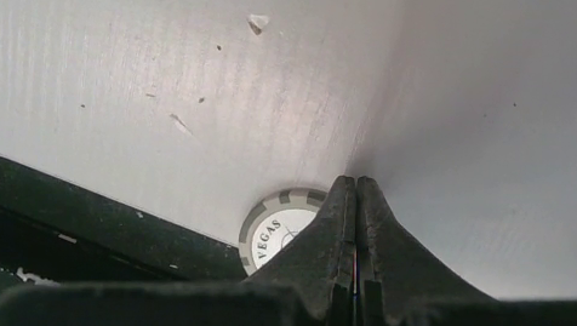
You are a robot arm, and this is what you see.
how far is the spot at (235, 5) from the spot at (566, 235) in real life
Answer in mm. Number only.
112

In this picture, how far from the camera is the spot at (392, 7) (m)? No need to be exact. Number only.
0.13

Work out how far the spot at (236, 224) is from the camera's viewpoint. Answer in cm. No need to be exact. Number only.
17

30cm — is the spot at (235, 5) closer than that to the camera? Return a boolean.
true

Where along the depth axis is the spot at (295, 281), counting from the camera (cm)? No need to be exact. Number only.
8

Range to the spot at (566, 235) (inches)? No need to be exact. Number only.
5

